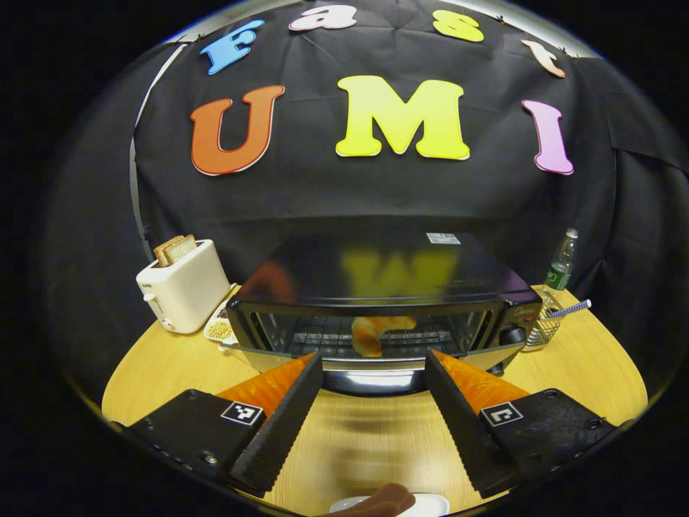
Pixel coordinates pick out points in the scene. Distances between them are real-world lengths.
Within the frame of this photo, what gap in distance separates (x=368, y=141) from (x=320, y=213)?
25.7 cm

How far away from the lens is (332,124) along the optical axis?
515 millimetres

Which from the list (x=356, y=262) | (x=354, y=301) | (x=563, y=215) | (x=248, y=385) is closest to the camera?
(x=248, y=385)

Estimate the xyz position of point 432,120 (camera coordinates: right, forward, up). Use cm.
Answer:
(22.2, 48.7, 43.6)

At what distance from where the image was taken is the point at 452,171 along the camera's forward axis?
531 millimetres

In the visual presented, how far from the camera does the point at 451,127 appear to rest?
19.16 inches

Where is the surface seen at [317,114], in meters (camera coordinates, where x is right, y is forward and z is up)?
(-0.090, 0.503, 0.439)

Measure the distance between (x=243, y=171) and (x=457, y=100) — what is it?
656 mm

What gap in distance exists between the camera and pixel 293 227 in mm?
621

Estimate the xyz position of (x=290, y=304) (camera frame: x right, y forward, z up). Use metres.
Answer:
(-0.050, 0.200, -0.046)

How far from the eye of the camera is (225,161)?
555mm

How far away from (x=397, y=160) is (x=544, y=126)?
54.5cm

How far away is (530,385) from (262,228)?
0.75 metres

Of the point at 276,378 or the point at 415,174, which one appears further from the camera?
the point at 415,174

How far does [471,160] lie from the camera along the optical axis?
1.672 feet

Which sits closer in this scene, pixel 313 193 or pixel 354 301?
pixel 354 301

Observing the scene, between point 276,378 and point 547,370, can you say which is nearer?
point 276,378

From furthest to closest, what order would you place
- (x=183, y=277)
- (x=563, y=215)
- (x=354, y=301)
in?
(x=563, y=215), (x=183, y=277), (x=354, y=301)

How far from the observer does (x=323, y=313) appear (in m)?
0.20

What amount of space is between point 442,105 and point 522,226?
489 millimetres

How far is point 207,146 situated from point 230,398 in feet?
2.45

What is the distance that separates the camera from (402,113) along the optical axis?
49.0 cm

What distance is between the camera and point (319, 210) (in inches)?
23.76
